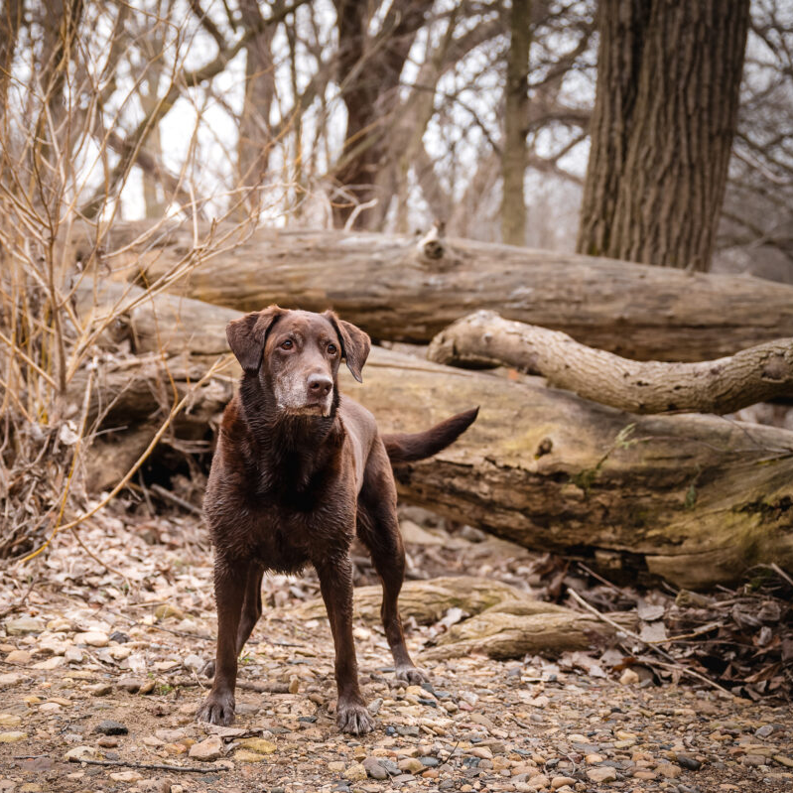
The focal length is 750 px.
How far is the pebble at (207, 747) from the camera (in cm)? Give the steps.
Edge pixels: (189, 757), (222, 740)
True span: about 14.0 cm
Span in pixels = sqrt((222 - 189)^2 + (757 - 740)^2) = 37 px
Distance = focal length * true span / span in pixels = 750 * 14.0 / 37 = 283.8 cm
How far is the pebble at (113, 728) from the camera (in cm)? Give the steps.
Edge pixels: (93, 727), (128, 727)
True span: about 13.6 cm
Span in pixels = 128 - 93 = 35 px
Distance = focal length * true span / span in pixels = 750 * 13.6 / 35 = 291.4 cm
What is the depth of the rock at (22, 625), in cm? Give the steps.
Edge pixels: (5, 627), (45, 623)
True span: about 20.7 cm
Span in pixels = sqrt((45 - 5)^2 + (627 - 623)^2) = 40 px
Distance = focal length * true span / span in pixels = 750 * 20.7 / 40 = 388.1 cm
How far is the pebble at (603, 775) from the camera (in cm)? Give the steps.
Edge pixels: (586, 776), (617, 773)
True span: about 11.7 cm
Span in pixels = sqrt((617 - 586)^2 + (776 - 773)^2) = 31 px
Distance = focal length * true span / span in pixels = 750 * 11.7 / 31 = 283.1 cm
